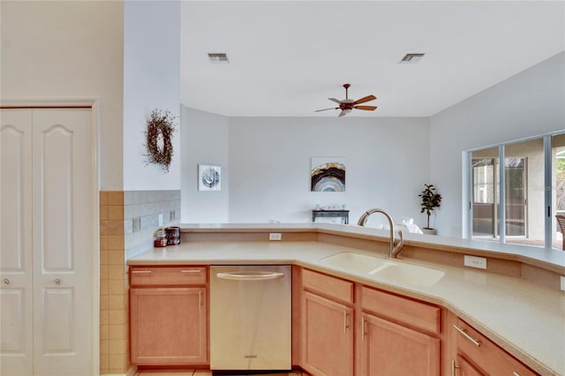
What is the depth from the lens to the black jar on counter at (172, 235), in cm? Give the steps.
Edges: (172, 226), (172, 245)
True span across the view: about 17.7 cm
Span in the image = 245 - 226 = 19 px
Focal length: about 260 px
Depth = focal length * true span / span in the image = 260 * 17.7 / 19 = 242.2 cm
